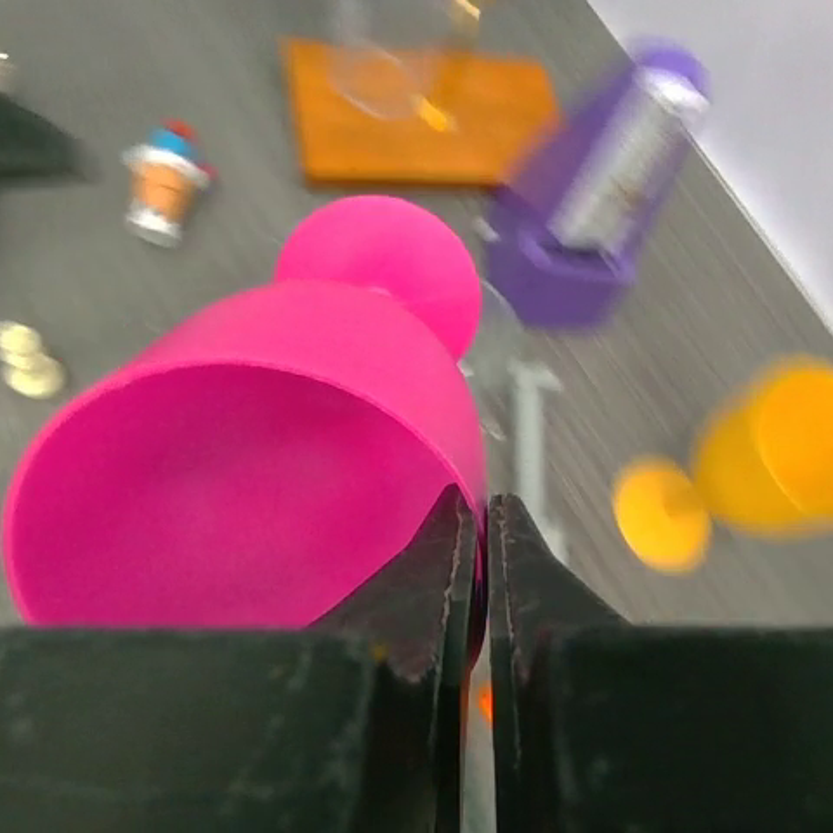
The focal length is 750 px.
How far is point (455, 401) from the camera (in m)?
0.14
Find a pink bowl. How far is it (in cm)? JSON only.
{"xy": [235, 478], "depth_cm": 16.7}
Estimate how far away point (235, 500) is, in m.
0.17
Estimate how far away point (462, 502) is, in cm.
12.6
